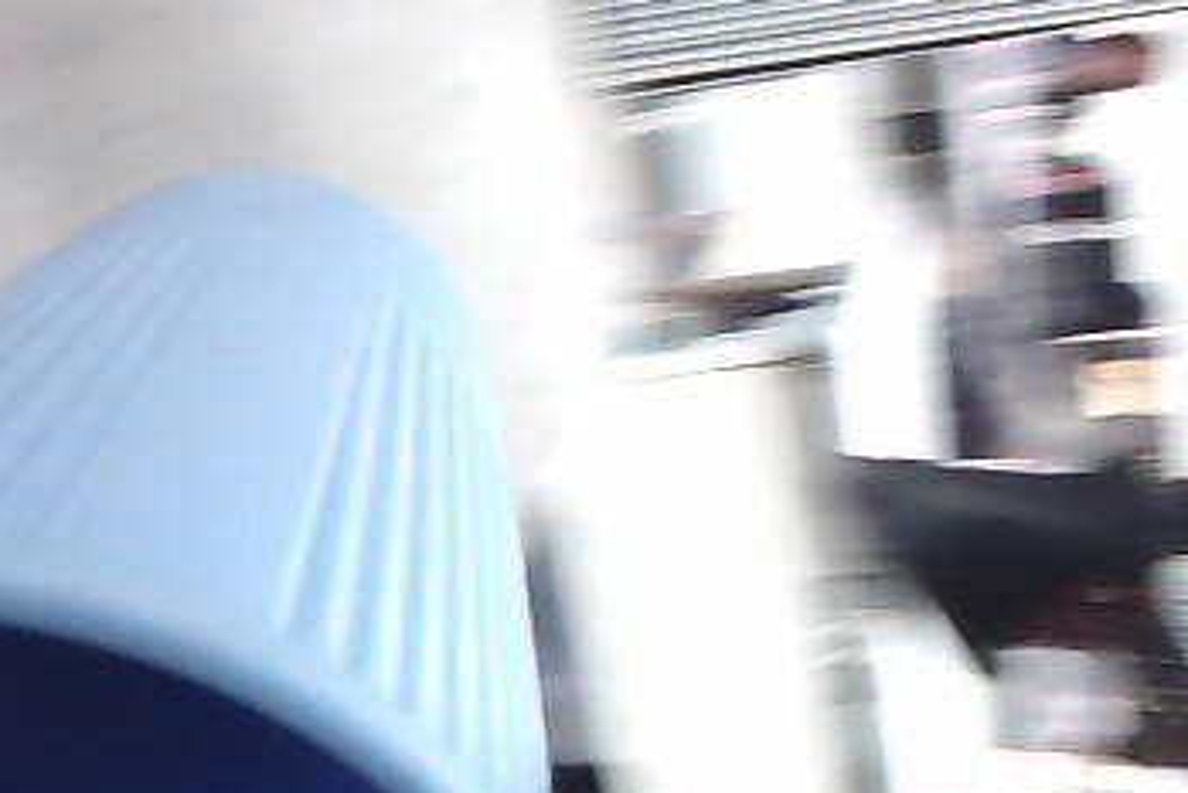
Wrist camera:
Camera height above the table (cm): 24
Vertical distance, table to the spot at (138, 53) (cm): 0
